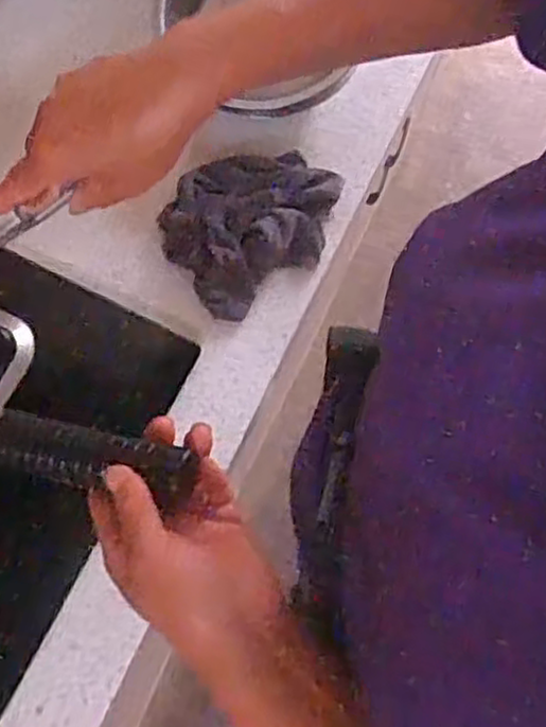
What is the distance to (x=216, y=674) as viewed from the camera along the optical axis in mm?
391

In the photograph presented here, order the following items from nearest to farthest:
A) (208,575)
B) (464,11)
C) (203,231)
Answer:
(464,11) < (208,575) < (203,231)

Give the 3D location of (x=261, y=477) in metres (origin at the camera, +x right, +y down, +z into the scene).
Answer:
(-0.022, 0.182, 1.337)

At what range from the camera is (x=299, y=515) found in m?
0.43

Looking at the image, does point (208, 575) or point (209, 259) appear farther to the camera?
point (209, 259)

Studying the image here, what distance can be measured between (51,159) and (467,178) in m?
1.36

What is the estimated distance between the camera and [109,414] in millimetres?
646

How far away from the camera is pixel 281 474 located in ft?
4.39

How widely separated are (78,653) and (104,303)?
0.888ft

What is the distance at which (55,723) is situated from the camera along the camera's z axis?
58.5cm

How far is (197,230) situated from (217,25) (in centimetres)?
30.0

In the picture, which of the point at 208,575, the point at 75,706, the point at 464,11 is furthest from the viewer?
the point at 75,706

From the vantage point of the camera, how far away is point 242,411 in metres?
0.65

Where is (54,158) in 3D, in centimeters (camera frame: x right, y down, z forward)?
(-11.5, -10.8, 38.4)

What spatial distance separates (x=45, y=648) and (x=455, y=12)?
52.1 centimetres

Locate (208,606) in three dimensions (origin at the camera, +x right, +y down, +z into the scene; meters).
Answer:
(-0.032, 0.115, 0.397)

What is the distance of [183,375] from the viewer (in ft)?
2.15

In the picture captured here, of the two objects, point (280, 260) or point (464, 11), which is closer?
point (464, 11)

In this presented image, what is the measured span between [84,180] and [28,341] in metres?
0.29

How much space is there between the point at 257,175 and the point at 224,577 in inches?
15.11

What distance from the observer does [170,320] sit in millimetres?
670

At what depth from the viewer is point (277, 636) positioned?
0.40 metres

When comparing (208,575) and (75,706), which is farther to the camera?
(75,706)
